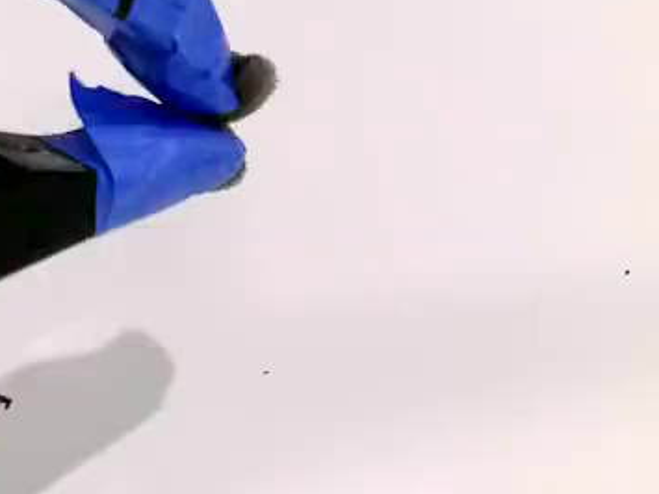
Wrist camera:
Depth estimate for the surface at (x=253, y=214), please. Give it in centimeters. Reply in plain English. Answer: Relative to the camera, the surface at (x=253, y=214) sits at a depth of 19.1 cm.
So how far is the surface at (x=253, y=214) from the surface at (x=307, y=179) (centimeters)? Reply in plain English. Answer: As the crow flies, the surface at (x=253, y=214) to the surface at (x=307, y=179) is 1.9 cm.
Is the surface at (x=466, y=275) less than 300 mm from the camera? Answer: Yes.
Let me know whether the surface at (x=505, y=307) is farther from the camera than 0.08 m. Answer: Yes.
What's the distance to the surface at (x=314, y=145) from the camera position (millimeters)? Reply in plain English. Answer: From where the picture was taken, the surface at (x=314, y=145) is about 211 mm away.
